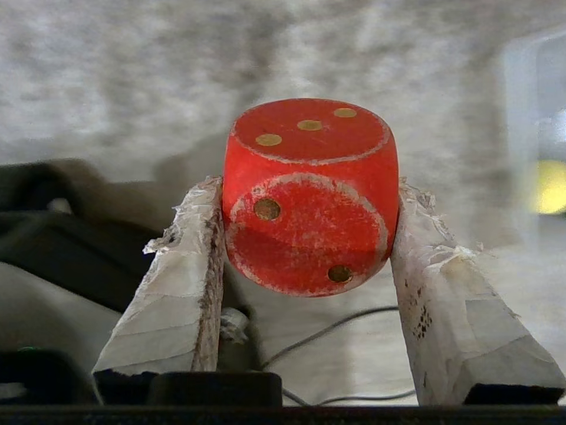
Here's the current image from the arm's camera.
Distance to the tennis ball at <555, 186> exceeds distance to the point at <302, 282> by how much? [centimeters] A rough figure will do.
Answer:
34
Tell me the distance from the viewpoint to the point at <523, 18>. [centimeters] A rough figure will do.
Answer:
42
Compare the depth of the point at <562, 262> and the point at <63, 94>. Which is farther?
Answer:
point at <562, 262>
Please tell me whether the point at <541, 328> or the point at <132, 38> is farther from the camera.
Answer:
point at <541, 328>
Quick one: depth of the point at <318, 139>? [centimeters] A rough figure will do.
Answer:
10
